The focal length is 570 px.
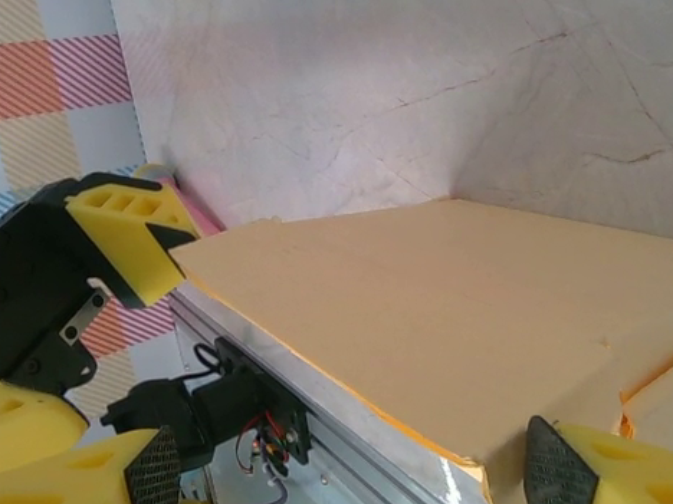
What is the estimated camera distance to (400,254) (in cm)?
19.8

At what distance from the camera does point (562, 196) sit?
8.85 inches

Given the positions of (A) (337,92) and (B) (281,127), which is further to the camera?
(B) (281,127)

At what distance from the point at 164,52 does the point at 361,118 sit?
13.08 inches

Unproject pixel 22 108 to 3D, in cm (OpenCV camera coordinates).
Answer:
(-39.3, -18.0, 70.1)

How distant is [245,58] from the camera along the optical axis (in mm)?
423

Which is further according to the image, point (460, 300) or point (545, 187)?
point (545, 187)

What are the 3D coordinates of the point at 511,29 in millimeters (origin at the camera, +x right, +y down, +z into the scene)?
(70, -89, 223)

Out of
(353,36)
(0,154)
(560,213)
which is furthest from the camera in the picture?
(0,154)

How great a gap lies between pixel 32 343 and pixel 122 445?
0.18 m

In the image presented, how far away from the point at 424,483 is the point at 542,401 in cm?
30.5

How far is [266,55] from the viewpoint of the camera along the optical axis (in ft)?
1.29

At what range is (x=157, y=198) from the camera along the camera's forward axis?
22.4 centimetres

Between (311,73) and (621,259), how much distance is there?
0.770 ft

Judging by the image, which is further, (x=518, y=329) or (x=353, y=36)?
(x=353, y=36)

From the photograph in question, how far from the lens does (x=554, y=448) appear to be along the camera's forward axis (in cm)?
8.0

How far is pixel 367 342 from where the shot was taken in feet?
0.44

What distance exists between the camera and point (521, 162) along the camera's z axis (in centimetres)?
23.8

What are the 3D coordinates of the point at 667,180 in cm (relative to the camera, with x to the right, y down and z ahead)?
(11.2, -2.4, 18.9)

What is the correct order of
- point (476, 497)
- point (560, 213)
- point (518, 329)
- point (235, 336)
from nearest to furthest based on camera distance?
point (518, 329) → point (560, 213) → point (476, 497) → point (235, 336)

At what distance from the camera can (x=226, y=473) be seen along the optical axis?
0.85 m

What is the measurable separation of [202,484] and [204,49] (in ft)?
2.43

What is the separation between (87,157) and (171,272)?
1.990ft
